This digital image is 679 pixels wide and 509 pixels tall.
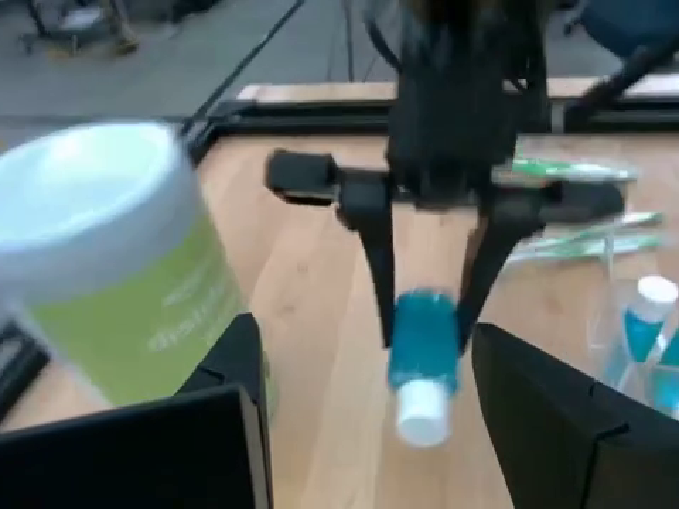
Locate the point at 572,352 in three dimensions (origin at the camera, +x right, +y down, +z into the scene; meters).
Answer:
(0.184, 0.078, 0.349)

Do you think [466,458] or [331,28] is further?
[331,28]

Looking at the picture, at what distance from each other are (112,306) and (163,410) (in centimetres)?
17.9

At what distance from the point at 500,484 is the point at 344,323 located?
6.95 inches

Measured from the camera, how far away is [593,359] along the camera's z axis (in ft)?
1.123

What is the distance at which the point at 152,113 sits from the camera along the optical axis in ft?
9.266

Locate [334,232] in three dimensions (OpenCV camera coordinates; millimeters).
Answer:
(-5, -23, 497)

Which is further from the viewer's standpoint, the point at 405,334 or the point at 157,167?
the point at 405,334

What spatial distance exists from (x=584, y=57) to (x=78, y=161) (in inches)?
117.85

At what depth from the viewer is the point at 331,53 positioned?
3.196m

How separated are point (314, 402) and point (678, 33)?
21.70 inches

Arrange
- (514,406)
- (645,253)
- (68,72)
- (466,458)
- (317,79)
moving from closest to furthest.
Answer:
(514,406) → (466,458) → (645,253) → (317,79) → (68,72)

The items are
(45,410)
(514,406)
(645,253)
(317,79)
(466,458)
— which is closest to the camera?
(514,406)

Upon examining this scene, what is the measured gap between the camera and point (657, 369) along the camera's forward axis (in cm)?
26.2

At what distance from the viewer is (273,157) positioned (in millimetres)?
236

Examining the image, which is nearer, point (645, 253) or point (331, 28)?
point (645, 253)

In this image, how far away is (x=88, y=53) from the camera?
12.565 feet

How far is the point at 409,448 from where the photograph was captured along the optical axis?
313mm

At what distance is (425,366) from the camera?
0.712ft

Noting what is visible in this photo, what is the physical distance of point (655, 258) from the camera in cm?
40.8

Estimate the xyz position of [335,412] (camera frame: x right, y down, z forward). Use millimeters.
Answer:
(-2, 118, 342)

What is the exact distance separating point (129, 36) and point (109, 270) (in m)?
4.369
